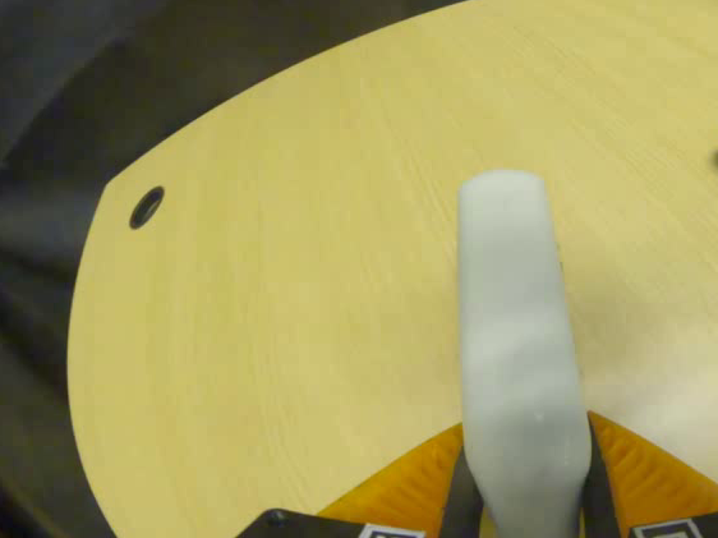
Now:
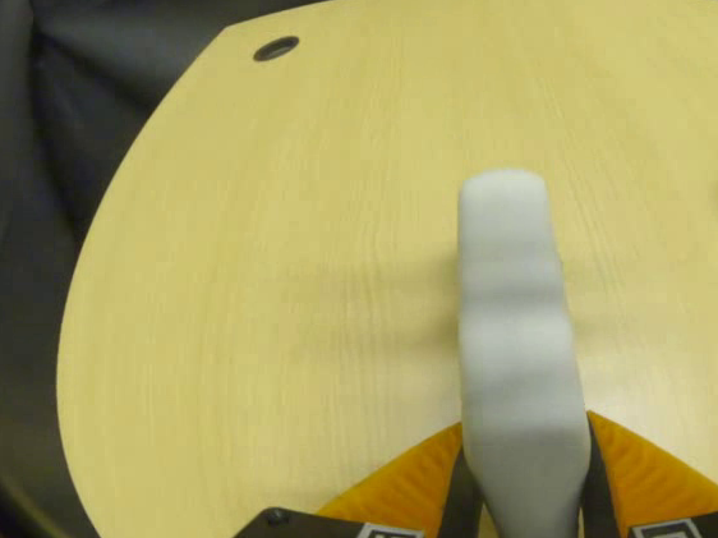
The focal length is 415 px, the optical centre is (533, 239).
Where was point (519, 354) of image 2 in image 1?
moved
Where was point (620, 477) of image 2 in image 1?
on the gripper
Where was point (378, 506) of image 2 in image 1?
on the gripper
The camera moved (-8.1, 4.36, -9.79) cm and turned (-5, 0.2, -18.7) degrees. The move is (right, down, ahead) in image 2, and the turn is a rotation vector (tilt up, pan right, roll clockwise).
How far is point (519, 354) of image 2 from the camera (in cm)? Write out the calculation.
Same point in image 1: it moved, so can't triangulate
Depth ≈ 12.3 cm
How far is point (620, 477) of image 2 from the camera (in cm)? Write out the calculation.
Same point in image 1: it moves with the camera, so can't triangulate
Depth ≈ 10.1 cm
